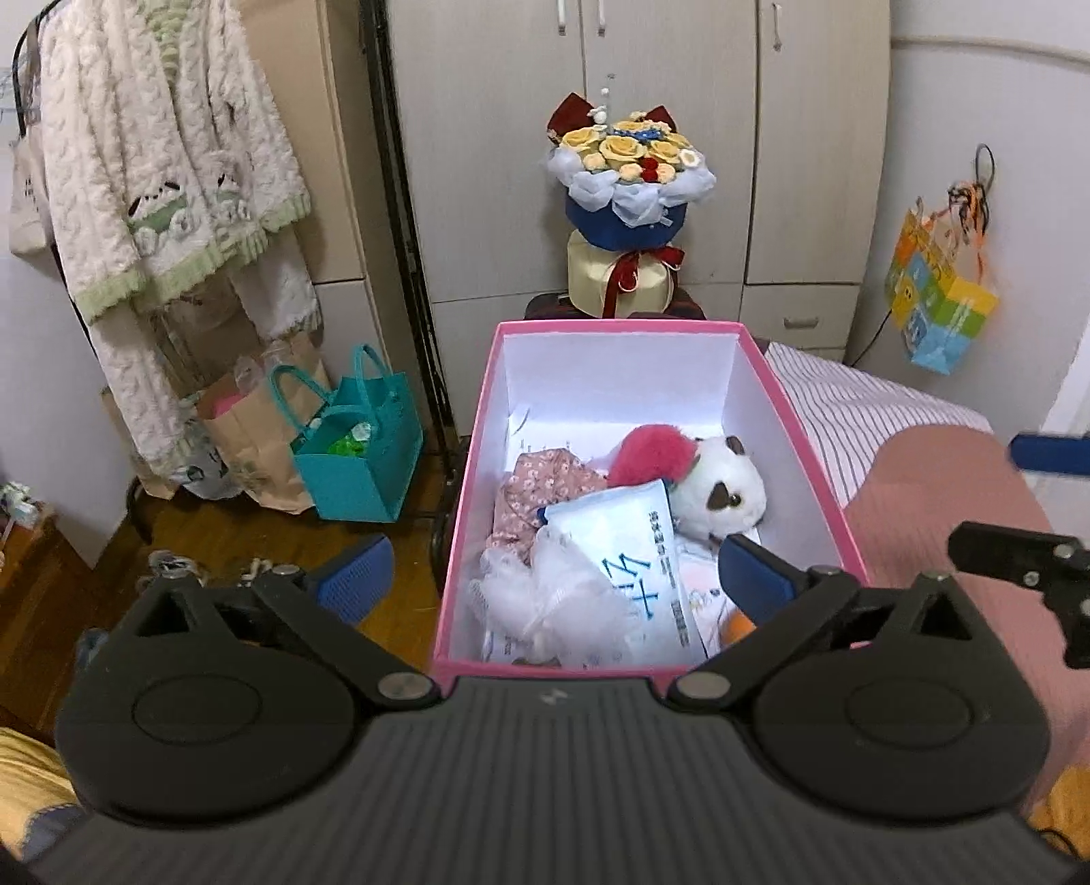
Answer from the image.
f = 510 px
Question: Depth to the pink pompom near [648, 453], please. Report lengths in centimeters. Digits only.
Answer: 32.2

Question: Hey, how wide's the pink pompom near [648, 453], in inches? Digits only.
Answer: 1.5

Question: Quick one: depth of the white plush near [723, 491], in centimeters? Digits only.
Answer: 31.0

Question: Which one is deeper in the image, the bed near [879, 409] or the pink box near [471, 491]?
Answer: bed

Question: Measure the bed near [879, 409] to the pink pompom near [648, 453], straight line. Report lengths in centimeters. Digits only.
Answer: 33.0

